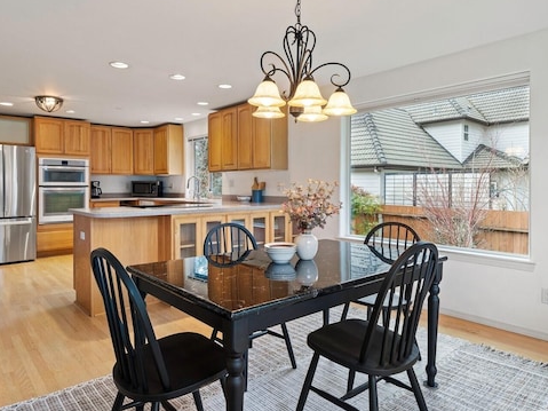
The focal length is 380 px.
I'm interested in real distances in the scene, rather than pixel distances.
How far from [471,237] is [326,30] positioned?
2.12 metres

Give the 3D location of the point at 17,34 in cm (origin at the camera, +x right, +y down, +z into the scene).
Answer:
(-187, -125, 274)

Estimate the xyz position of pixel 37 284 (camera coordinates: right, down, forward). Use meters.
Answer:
(-2.69, 0.89, 4.34)

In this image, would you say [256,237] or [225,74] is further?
[256,237]

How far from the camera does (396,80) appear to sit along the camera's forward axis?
11.9ft

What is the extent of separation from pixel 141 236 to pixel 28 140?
3.57 m

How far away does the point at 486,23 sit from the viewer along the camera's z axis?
2.63m

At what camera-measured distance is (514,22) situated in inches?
103

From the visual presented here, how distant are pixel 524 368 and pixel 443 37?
2.31 meters

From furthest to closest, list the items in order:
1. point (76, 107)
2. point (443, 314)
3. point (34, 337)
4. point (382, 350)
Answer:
point (76, 107) > point (443, 314) > point (34, 337) > point (382, 350)

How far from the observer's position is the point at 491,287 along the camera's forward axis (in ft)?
10.2

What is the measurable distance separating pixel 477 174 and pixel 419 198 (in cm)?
55

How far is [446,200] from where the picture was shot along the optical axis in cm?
348

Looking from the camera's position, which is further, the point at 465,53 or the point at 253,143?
the point at 253,143

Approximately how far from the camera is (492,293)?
311 centimetres

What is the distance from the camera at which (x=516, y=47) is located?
113 inches

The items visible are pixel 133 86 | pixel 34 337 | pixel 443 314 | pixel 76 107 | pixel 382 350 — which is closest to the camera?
pixel 382 350

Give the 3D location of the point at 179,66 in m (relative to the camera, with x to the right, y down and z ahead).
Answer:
(-0.88, -1.29, 3.51)

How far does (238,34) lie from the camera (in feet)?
9.11

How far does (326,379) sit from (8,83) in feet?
13.9

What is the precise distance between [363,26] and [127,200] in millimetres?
5288

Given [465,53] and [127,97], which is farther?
[127,97]

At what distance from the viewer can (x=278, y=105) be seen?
2.08 m
